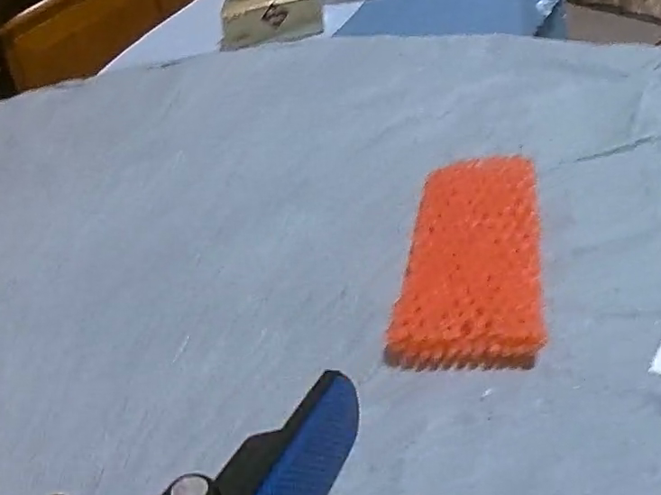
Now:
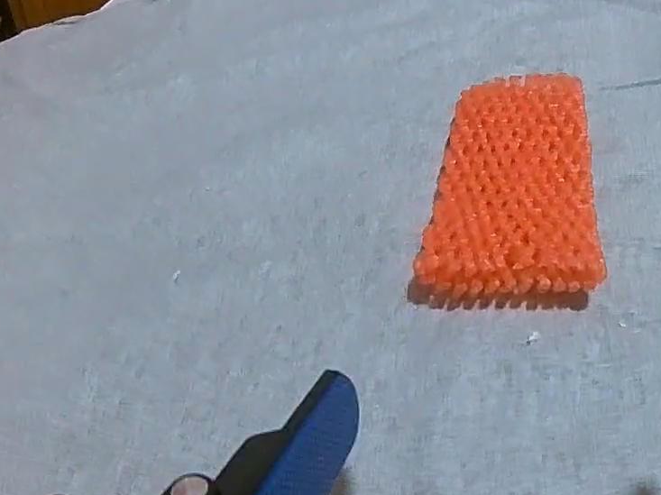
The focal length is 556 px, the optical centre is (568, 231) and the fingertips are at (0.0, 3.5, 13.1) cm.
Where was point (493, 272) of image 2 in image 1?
[452, 340]
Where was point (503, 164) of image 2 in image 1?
[463, 242]
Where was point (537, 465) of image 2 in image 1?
out of view
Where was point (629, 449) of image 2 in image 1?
[569, 487]
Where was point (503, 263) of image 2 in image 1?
[460, 332]
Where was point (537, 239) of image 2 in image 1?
[490, 310]
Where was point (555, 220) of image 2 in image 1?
[506, 293]
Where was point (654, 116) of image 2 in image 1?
[605, 188]
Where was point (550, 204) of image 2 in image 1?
[502, 278]
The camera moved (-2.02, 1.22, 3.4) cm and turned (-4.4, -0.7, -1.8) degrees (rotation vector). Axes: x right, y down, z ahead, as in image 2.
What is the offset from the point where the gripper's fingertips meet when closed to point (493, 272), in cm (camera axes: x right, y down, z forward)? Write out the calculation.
Same point in image 1: (452, 340)
Lens distortion: too large to triangulate
Depth ≈ 19.6 cm
Right of the camera = (x − centre x) × depth ÷ focal length = (493 − 568) × 19.6 ÷ 556 = -2.6 cm
Down from the camera = (y − centre y) × depth ÷ focal length = (272 − 231) × 19.6 ÷ 556 = 1.4 cm
Offset = (right, down, depth) − fingertips = (-2.6, 1.4, 19.6) − (0.0, 3.5, 13.1) = (-2.6, -2.1, 6.5) cm
Between the fingers? no
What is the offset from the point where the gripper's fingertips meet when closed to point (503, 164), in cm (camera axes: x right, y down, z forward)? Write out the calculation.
Same point in image 1: (463, 242)
Lens distortion: small
Corrected for the turn = (463, 242) rotated by (4.4, 0.7, 1.8) degrees = (470, 196)
Disparity in x = 470 − 503 = -33 px
Pixels from centre = 470 − 568 = -98 px
Depth = (focal length × move right − pixels from centre × move ahead) ÷ disparity = (556 × (-2.02) − (-98) × 3.4) ÷ (-33) = (-1123.12 − (-333.2)) ÷ (-33) = -789.92 ÷ (-33) = 23.9 cm
Right of the camera = (x − centre x) × depth ÷ focal length = (503 − 568) × 23.9 ÷ 556 = -2.8 cm
Down from the camera = (y − centre y) × depth ÷ focal length = (164 − 231) × 23.9 ÷ 556 = -2.9 cm
Offset = (right, down, depth) − fingertips = (-2.8, -2.9, 23.9) − (0.0, 3.5, 13.1) = (-2.8, -6.4, 10.8) cm
Between the fingers? no
